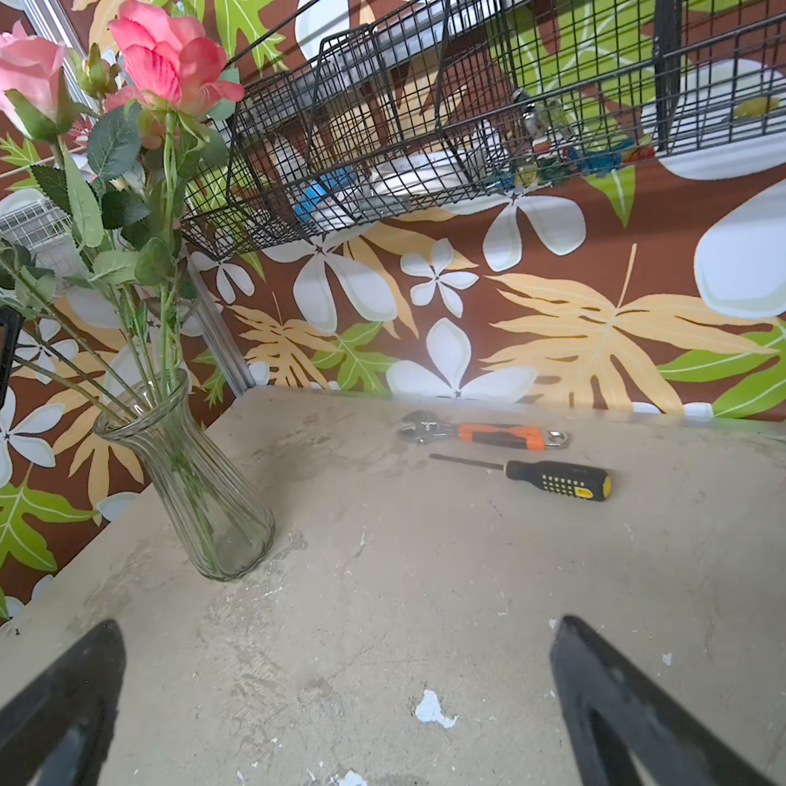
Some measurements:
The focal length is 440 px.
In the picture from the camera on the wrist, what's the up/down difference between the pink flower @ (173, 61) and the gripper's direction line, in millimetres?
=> Up: 139 mm
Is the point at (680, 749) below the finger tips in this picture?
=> Yes
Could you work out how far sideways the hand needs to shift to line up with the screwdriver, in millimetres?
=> Right: 220 mm
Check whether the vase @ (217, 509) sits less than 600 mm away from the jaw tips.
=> Yes
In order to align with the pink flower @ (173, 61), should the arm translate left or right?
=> Left
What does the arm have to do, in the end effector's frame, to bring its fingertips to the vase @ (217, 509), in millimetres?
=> Left: 128 mm, then down: 225 mm, then forward: 303 mm
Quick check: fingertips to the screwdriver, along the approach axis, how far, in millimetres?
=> 263 mm
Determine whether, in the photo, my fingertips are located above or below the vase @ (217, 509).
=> Below
